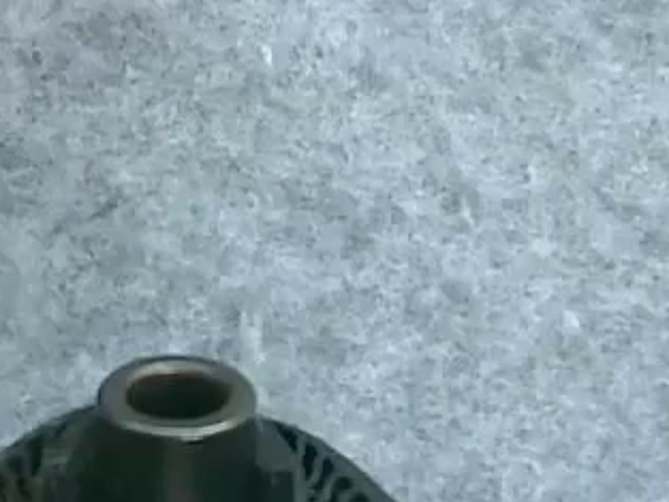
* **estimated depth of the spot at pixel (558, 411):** 14.2 cm.
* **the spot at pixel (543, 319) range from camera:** 14.5 cm.
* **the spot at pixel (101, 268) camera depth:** 14.1 cm.
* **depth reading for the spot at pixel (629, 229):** 15.0 cm.
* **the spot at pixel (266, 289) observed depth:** 14.3 cm.
